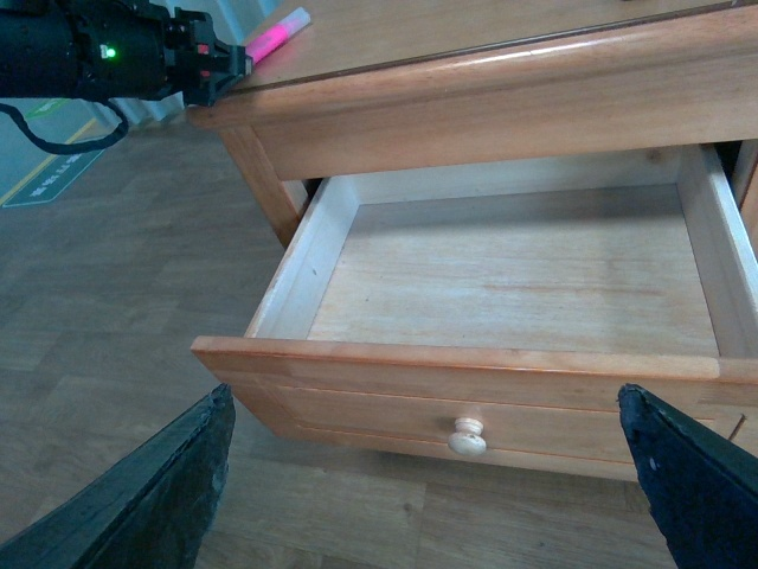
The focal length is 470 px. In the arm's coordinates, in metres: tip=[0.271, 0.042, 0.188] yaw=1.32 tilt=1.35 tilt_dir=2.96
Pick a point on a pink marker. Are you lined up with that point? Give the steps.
Pink marker: at (264, 44)
Spot straight below the gripper: below the picture
Gap right in the picture ≈ -0.115 m
Gap up in the picture ≈ 0.378 m
Picture right, in the arm's axes = (cos(yaw), sin(yaw)) = (cos(1.32), sin(1.32)) = (0.248, 0.969)
Picture up, in the arm's axes = (-sin(yaw), cos(yaw)) = (-0.969, 0.248)
Move = gap right × picture right + gap up × picture up = -0.115 × (0.248, 0.969) + 0.378 × (-0.969, 0.248) = (-0.395, -0.018) m
New position = tip + move = (0.271, 0.042) + (-0.395, -0.018) = (-0.124, 0.024) m
Distance to move = √((-0.395)² + (-0.018)²) = 0.395 m
Lined up (within 0.02 m)? 0.395 ≥ 0.02, so no
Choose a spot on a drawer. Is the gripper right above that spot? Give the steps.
Drawer: at (499, 295)
Spot straight below the gripper: below the picture
Gap right in the picture ≈ 0.034 m
Gap up in the picture ≈ 0.244 m
Picture right, in the arm's axes = (cos(yaw), sin(yaw)) = (cos(1.32), sin(1.32)) = (0.248, 0.969)
Picture up, in the arm's axes = (-sin(yaw), cos(yaw)) = (-0.969, 0.248)
Move = gap right × picture right + gap up × picture up = 0.034 × (0.248, 0.969) + 0.244 × (-0.969, 0.248) = (-0.228, 0.093) m
New position = tip + move = (0.271, 0.042) + (-0.228, 0.093) = (0.043, 0.135) m
Distance to move = √((-0.228)² + 0.093²) = 0.246 m
Lined up (within 0.02 m)? 0.246 ≥ 0.02, so no
